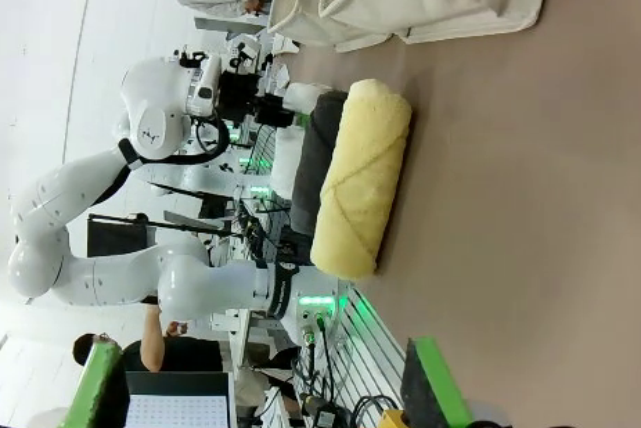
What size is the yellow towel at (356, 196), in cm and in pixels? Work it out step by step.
Actual size ≈ 22.9 cm
Opposite edges: (336, 278), (385, 84)
Apparent size = √((385 − 336)² + (278 − 84)²) = 200 px
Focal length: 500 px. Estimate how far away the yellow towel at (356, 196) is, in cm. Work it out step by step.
Depth = focal length × actual size / apparent size = 500 × 22.9 / 200 = 57.2 cm
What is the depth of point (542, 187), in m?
0.319
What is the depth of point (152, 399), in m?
1.400
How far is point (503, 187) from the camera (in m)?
0.367
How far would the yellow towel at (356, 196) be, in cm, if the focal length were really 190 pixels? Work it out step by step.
Depth = focal length × actual size / apparent size = 190 × 22.9 / 200 = 21.8 cm
